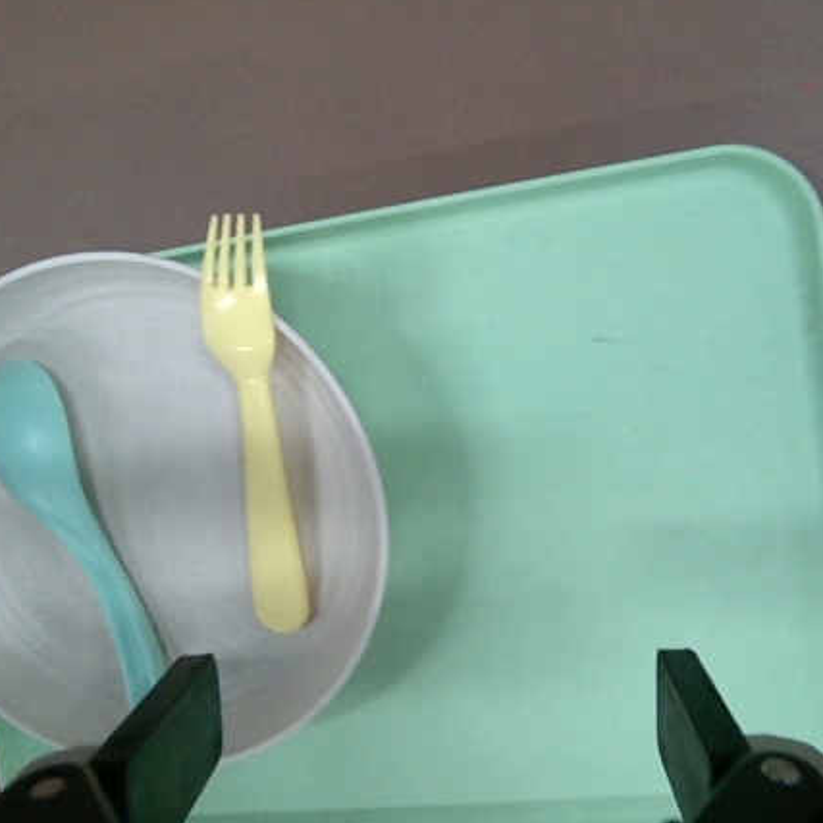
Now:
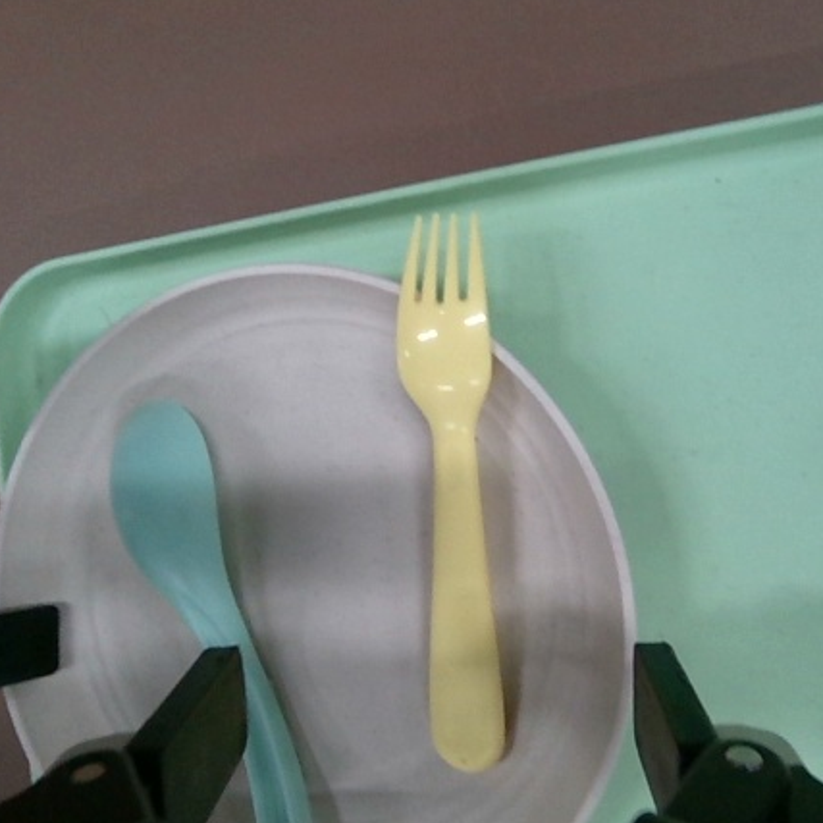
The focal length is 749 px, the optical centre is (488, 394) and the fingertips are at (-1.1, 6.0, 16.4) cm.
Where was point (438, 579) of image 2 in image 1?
[250, 494]
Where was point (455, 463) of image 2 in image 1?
[255, 407]
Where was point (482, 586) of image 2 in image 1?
[284, 499]
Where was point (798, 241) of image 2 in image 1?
[511, 274]
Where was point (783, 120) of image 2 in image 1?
[492, 193]
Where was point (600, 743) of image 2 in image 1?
[367, 606]
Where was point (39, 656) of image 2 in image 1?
out of view
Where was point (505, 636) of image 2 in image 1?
[307, 535]
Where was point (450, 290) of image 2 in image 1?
[239, 276]
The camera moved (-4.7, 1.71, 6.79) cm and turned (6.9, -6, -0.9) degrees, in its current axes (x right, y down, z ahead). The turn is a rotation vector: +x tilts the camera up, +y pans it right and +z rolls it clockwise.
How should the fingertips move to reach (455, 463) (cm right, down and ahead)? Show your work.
In image 1: (255, 407)
Lens distortion: small
With the camera's turn undone = (255, 407) rotated by (-6.9, 6, 0.9) degrees = (336, 493)
Parallax in x = 336 − 455 = -119 px
Pixels from centre = 336 − 488 = -152 px
Depth = (focal length × move right − pixels from centre × move ahead) ÷ parallax = (749 × (-4.7) − (-152) × 6.79) ÷ (-119) = (-3520.3 − (-1032.08)) ÷ (-119) = -2488.22 ÷ (-119) = 20.9 cm
Right of the camera = (x − centre x) × depth ÷ focal length = (455 − 488) × 20.9 ÷ 749 = -0.9 cm
Down from the camera = (y − centre y) × depth ÷ focal length = (463 − 394) × 20.9 ÷ 749 = 1.9 cm
Offset = (right, down, depth) − fingertips = (-0.9, 1.9, 20.9) − (-1.1, 6.0, 16.4) = (0.2, -4.1, 4.5) cm
Between the fingers? no
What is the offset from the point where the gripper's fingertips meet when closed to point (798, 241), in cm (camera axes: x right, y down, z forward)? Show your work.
In image 1: (511, 274)
Lens distortion: small
With the camera's turn undone = (511, 274) rotated by (-6.9, 6, 0.9) degrees = (591, 366)
Parallax in x = 591 − 798 = -207 px
Pixels from centre = 591 − 488 = 103 px
Depth = (focal length × move right − pixels from centre × move ahead) ÷ parallax = (749 × (-4.7) − 103 × 6.79) ÷ (-207) = (-3520.3 − 699.37) ÷ (-207) = -4219.67 ÷ (-207) = 20.4 cm
Right of the camera = (x − centre x) × depth ÷ focal length = (798 − 488) × 20.4 ÷ 749 = 8.4 cm
Down from the camera = (y − centre y) × depth ÷ focal length = (241 − 394) × 20.4 ÷ 749 = -4.2 cm
Offset = (right, down, depth) − fingertips = (8.4, -4.2, 20.4) − (-1.1, 6.0, 16.4) = (9.5, -10.2, 4.0) cm
Between the fingers? no
